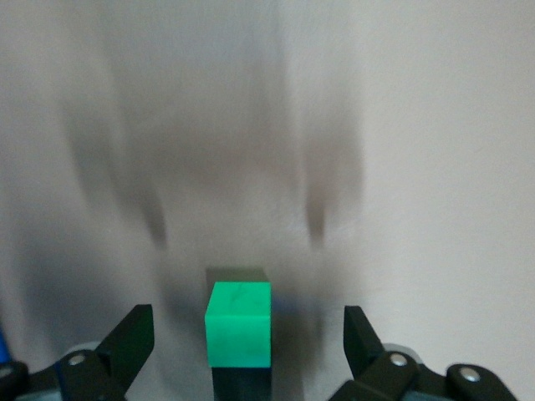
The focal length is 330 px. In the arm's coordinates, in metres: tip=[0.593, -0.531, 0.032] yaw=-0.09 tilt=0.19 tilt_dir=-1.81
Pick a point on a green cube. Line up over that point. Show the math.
Green cube: at (238, 312)
Where the gripper would land: (249, 326)
Offset right in the picture ~ -0.004 m
Offset up in the picture ~ 0.018 m
Picture right, in the arm's axes = (cos(yaw), sin(yaw)) = (cos(-0.09), sin(-0.09)) = (0.996, -0.090)
Picture up, in the arm's axes = (-sin(yaw), cos(yaw)) = (0.090, 0.996)
Move = offset right * picture right + offset up * picture up = -0.004 * (0.996, -0.090) + 0.018 * (0.090, 0.996) = (-0.002, 0.018) m
New position = tip + move = (0.593, -0.531) + (-0.002, 0.018) = (0.591, -0.513) m
Length of the move = sqrt((-0.002)**2 + 0.018**2) = 0.018 m
Lined up to begin with (within 0.02 m)? 0.018 < 0.02, so yes
